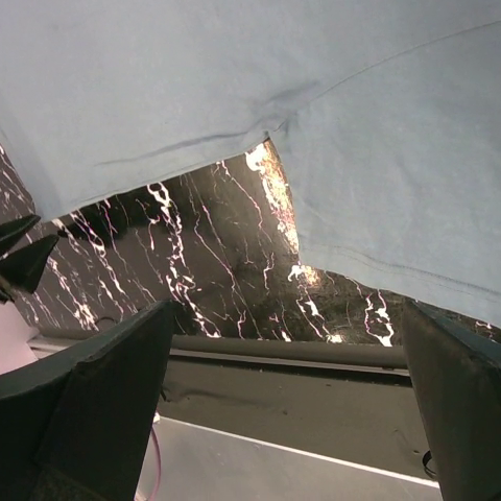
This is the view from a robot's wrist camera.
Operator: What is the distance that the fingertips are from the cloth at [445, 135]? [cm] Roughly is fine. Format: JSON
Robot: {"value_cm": 16}
